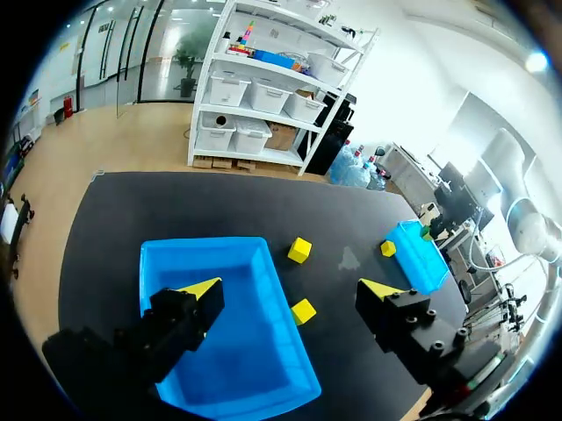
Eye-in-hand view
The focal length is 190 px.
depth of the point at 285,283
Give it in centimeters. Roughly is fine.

around 30 centimeters

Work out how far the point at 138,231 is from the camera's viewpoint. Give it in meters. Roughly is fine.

around 0.24 meters

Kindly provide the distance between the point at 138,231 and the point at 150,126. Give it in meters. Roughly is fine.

around 2.13 meters

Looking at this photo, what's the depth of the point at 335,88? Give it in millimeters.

around 1246 millimeters

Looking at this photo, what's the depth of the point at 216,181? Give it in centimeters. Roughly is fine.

around 39 centimeters

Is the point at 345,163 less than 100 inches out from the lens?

yes

